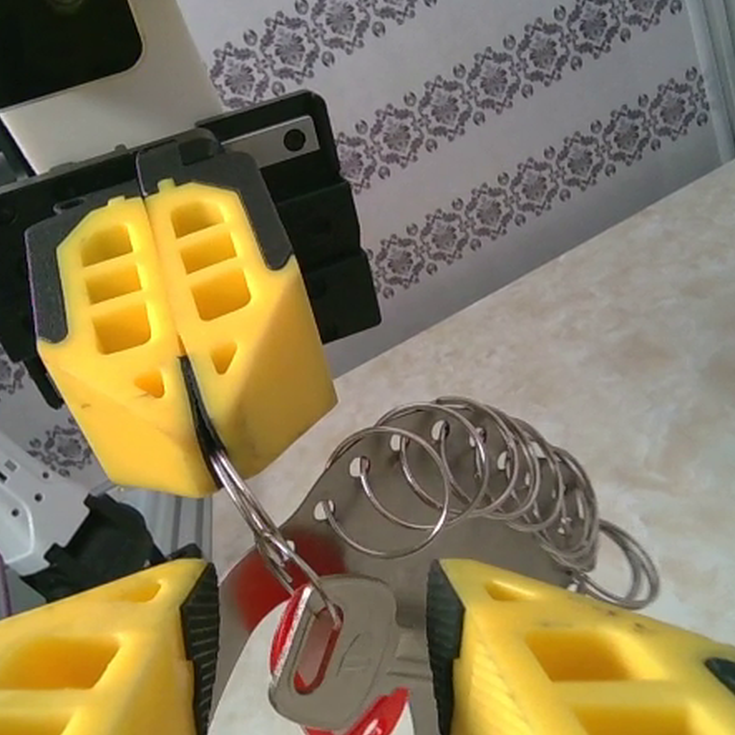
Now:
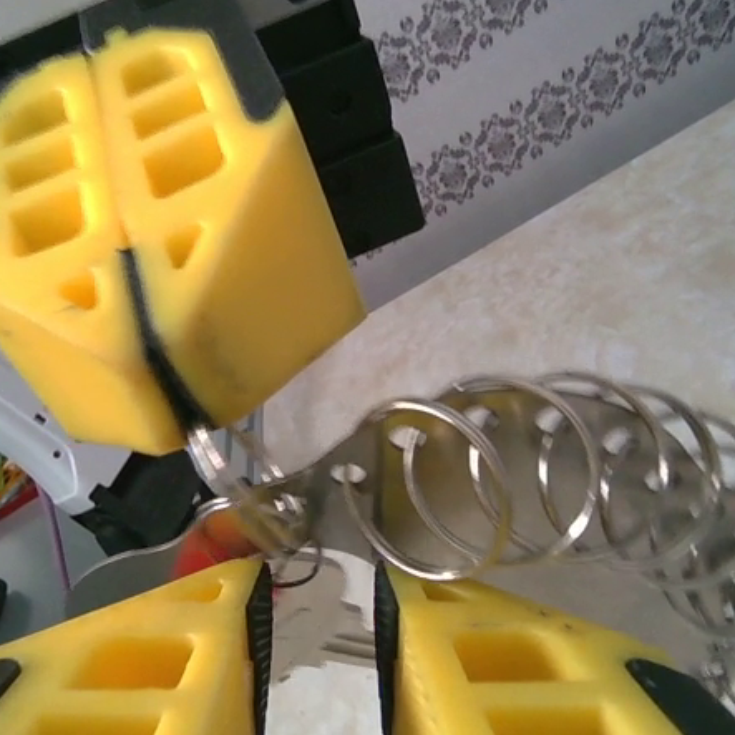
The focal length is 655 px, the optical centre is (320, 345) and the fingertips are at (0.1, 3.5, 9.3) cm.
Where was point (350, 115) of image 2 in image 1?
[329, 236]
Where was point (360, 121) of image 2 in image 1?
[336, 241]
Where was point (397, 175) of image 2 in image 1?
[362, 283]
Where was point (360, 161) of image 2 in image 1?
[334, 272]
